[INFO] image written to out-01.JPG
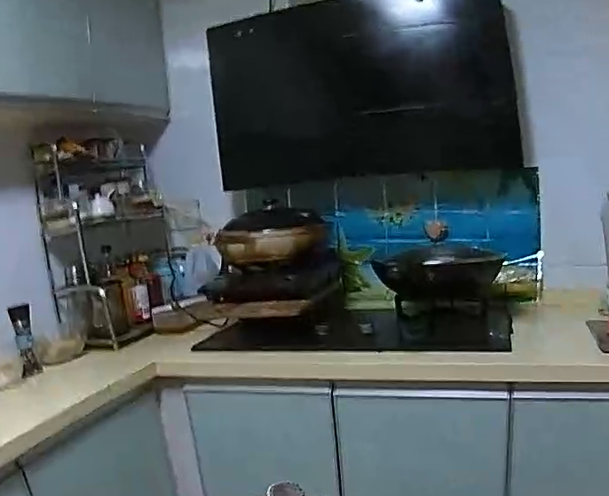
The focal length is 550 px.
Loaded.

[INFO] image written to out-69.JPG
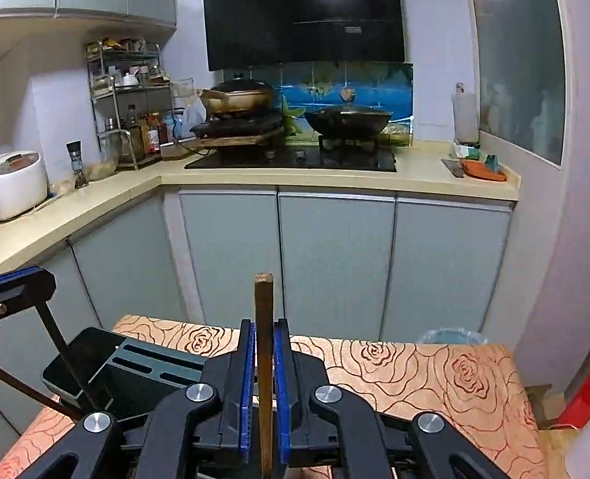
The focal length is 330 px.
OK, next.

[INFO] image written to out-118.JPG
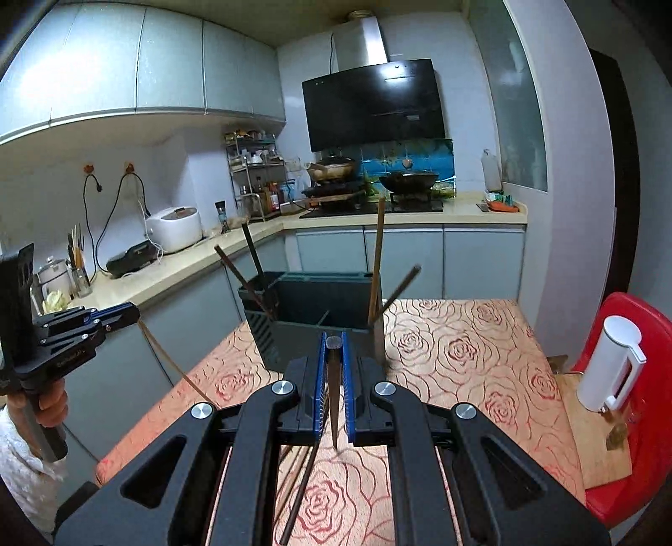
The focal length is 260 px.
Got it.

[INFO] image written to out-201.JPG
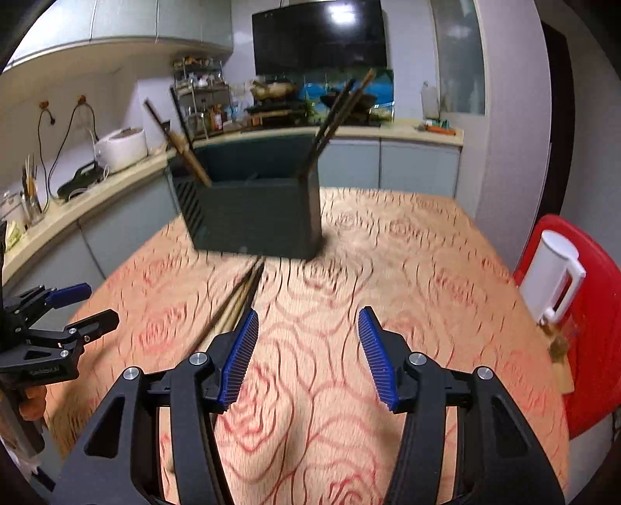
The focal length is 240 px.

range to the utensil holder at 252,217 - 0.30 m
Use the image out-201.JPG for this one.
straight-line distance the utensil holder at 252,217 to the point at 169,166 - 0.16 m
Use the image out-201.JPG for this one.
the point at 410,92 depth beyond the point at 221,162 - 0.86 m
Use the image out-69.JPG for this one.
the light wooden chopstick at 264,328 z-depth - 0.10 m
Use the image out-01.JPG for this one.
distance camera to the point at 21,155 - 1.38 m
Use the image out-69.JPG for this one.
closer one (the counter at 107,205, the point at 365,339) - the counter at 107,205
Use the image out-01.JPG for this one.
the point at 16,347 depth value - 1.28 m
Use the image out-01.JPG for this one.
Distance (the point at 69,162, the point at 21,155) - 0.14 m
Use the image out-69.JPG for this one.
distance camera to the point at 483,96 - 1.11 m
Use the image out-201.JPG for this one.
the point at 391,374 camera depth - 0.07 m
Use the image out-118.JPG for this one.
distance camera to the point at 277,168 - 1.68 m
